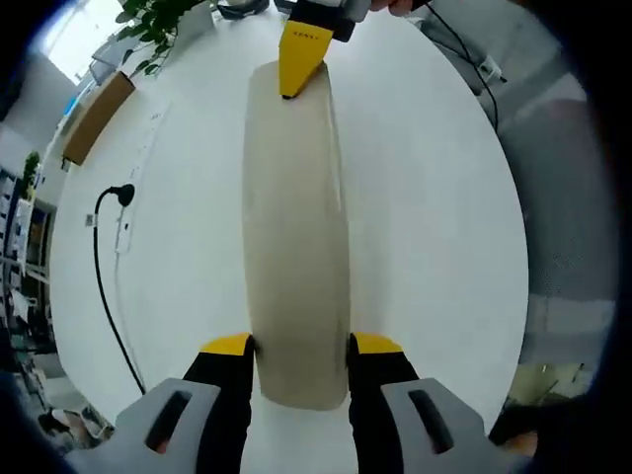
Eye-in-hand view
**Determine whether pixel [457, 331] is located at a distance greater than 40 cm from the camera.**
no

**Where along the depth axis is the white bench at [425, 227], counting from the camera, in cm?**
The depth is 19.2 cm.

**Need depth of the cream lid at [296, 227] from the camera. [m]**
I'd estimate 0.103 m.

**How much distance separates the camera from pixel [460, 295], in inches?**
Estimated at 6.9 in.

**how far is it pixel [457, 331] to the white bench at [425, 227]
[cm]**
Around 12.1 cm, point to point.

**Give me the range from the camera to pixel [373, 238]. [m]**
Its depth is about 0.195 m.

